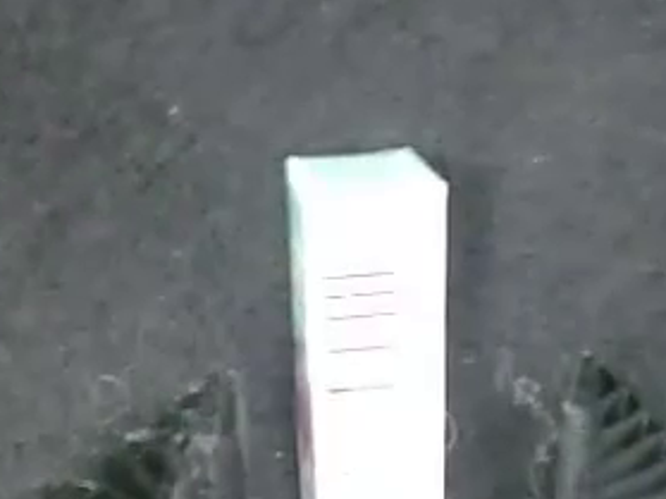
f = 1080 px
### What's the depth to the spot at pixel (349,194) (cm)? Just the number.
12.5

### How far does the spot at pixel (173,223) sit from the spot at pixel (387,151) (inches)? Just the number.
1.1

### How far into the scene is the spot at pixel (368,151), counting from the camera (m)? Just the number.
0.137

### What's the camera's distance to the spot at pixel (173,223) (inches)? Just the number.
5.3

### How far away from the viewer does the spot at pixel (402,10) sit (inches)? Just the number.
5.2

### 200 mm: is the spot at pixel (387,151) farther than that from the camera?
no

